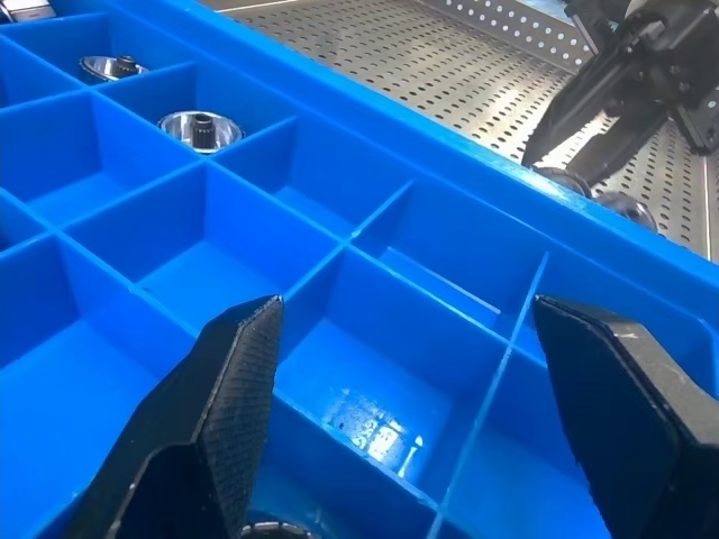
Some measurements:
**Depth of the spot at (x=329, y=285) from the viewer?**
About 0.142 m.

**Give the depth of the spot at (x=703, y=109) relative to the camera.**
About 0.203 m.

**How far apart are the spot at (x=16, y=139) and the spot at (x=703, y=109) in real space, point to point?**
About 0.287 m.

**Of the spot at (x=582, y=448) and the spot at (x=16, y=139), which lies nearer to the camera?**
The spot at (x=582, y=448).

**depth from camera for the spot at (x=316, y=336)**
About 0.151 m.

